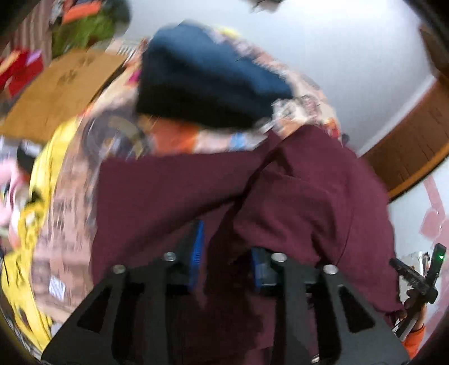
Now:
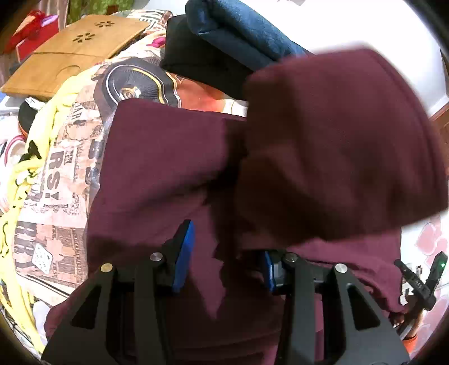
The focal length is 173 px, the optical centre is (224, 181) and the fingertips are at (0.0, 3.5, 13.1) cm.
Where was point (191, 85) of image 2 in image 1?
[166, 123]
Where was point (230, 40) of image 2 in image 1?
[190, 80]
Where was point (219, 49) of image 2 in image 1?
[183, 88]
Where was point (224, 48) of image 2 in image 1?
[187, 87]
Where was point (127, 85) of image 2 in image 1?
[108, 135]
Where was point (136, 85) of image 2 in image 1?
[116, 134]
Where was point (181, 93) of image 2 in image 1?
[157, 134]
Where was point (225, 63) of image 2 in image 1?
[192, 99]
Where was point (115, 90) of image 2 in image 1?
[98, 142]
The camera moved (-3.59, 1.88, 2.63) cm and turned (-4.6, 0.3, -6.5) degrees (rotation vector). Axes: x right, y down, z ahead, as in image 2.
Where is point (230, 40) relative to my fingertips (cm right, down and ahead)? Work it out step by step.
Same point in image 1: (190, 80)
Lens distortion: too large to triangulate
Depth by eye ~ 16.1 cm
Right of the camera ~ 0.7 cm
Down from the camera ~ -17.4 cm
Offset = (right, down, depth) - fingertips = (0.7, -17.4, 16.1) - (0.0, 3.5, 13.1) = (0.7, -20.9, 3.0) cm
Between the fingers? no
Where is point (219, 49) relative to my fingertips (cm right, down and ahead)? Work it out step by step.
Same point in image 1: (183, 88)
Lens distortion: too large to triangulate
Depth by eye ~ 17.6 cm
Right of the camera ~ -0.7 cm
Down from the camera ~ -17.2 cm
Offset = (right, down, depth) - fingertips = (-0.7, -17.2, 17.6) - (0.0, 3.5, 13.1) = (-0.7, -20.7, 4.5) cm
Between the fingers? no
